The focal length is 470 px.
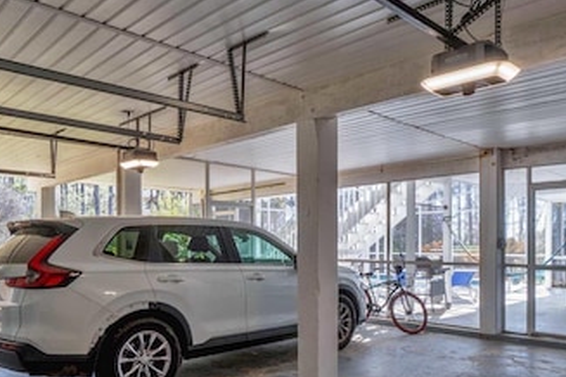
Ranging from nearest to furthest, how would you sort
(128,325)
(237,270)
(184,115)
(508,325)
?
(128,325), (237,270), (184,115), (508,325)

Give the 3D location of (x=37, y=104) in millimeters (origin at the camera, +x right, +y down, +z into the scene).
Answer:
(-2667, -866, 5470)

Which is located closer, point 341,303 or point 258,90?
point 258,90

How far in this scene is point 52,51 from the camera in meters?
3.93

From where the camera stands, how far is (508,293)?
7224 mm

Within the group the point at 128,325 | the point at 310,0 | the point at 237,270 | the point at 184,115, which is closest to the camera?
the point at 310,0

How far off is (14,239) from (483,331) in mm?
6023

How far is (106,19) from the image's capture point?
11.0 feet

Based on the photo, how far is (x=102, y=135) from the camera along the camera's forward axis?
6819 mm

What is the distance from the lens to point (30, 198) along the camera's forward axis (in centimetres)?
1116

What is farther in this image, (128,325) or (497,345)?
(497,345)

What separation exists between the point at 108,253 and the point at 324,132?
213 centimetres

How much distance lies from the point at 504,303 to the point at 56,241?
6.17 m

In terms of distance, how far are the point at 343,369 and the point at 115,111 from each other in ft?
12.7

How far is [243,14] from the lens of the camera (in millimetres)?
3235

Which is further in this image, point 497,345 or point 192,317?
point 497,345

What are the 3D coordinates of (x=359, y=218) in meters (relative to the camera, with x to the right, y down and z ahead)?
(1.92, 0.81, 11.66)

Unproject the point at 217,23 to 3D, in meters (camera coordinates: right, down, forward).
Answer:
(-0.43, -1.08, 3.37)

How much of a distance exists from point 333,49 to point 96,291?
8.52 feet

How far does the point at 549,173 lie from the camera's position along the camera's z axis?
7.06 metres

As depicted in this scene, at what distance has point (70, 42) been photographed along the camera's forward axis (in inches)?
148

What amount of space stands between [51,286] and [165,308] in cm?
93

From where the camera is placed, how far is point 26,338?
3391 mm
